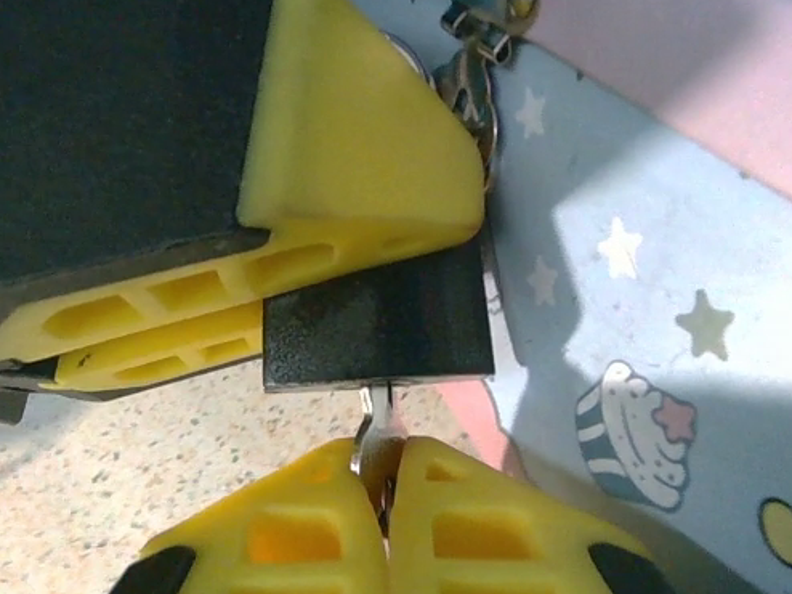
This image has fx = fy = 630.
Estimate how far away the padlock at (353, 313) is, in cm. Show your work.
True size ≈ 3.1 cm
Opposite edges: (264, 320), (486, 304)
Size in the image = √((486 - 264)² + (320 - 304)²) = 223 px
Depth = focal length × true size / size in the image = 630 × 3.1 / 223 = 8.8 cm
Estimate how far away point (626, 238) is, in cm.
7.3
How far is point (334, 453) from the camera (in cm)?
8.6
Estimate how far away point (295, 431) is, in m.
0.220
